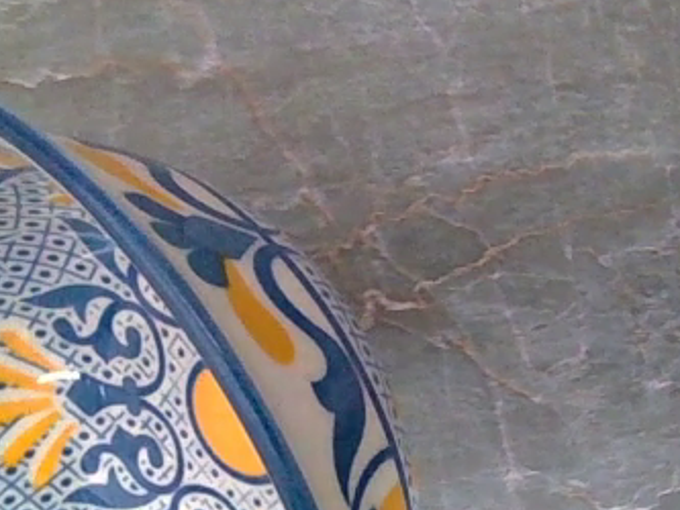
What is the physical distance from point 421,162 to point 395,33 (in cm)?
2.8

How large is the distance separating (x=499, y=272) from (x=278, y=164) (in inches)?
2.22

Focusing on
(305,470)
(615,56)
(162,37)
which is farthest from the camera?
(162,37)

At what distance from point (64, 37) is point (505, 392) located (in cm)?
13.3

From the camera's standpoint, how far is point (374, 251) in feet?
0.61

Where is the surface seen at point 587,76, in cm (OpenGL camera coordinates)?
(5.2, 3.7, -17.2)

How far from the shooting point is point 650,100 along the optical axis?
0.17m

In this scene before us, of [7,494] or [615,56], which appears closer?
[7,494]

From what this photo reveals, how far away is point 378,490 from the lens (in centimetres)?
9.2

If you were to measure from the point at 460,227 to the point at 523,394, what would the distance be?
0.04 meters

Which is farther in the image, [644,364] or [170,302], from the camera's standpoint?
[644,364]

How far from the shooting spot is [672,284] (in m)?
0.17

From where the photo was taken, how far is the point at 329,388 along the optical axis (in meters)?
0.09

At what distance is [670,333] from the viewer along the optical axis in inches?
6.83

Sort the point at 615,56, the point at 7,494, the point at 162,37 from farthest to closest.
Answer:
1. the point at 162,37
2. the point at 615,56
3. the point at 7,494

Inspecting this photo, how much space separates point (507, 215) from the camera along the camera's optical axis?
179 millimetres

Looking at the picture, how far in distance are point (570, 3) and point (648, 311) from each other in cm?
6.7

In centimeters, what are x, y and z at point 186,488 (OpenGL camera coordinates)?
(-2.8, -4.3, -14.4)

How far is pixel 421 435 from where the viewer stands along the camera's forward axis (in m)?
0.19

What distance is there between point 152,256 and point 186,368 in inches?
2.59

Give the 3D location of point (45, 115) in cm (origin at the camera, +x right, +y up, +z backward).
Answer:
(-7.1, 3.3, -20.2)

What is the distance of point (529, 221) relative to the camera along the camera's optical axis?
0.583 ft

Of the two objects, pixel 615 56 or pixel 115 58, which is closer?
pixel 615 56
